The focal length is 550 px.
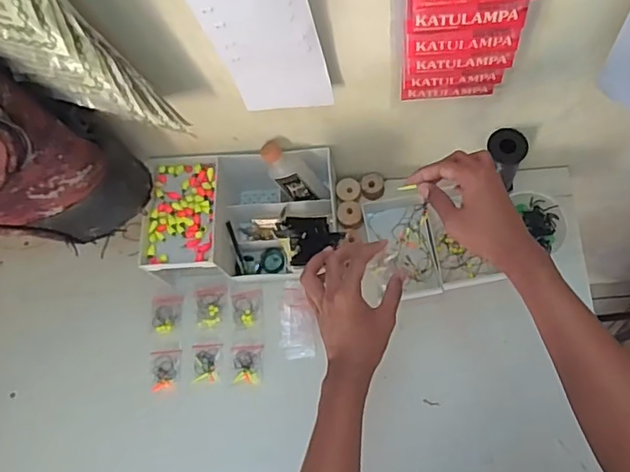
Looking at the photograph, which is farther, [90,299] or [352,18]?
[90,299]

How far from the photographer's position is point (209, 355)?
73.1cm

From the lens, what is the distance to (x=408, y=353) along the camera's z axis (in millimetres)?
680

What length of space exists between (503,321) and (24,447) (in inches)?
24.30

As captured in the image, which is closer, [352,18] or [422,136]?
[352,18]

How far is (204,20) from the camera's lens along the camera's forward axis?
1.565 feet

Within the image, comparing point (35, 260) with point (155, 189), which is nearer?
point (155, 189)

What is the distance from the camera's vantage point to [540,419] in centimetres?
64.3

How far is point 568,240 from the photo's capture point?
2.216ft

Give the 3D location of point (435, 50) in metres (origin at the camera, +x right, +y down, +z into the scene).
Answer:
(0.110, -0.166, 0.492)

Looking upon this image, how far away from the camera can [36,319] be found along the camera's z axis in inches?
31.09

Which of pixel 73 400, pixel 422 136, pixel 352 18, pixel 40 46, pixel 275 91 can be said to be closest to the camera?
pixel 40 46

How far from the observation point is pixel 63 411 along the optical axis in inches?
29.16

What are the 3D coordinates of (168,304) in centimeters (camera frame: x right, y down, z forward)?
(-18.8, 9.2, 76.3)

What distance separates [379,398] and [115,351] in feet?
1.136

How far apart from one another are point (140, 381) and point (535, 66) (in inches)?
23.62

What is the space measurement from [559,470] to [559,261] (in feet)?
0.842

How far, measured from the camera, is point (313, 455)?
48.4 centimetres

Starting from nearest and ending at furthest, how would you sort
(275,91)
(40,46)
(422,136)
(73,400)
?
(40,46), (275,91), (422,136), (73,400)

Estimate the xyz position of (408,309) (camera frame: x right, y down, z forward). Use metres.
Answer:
(0.120, 0.093, 0.691)

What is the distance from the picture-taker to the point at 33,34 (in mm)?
424

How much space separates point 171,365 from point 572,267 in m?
0.532

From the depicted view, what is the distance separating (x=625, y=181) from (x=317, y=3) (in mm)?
586
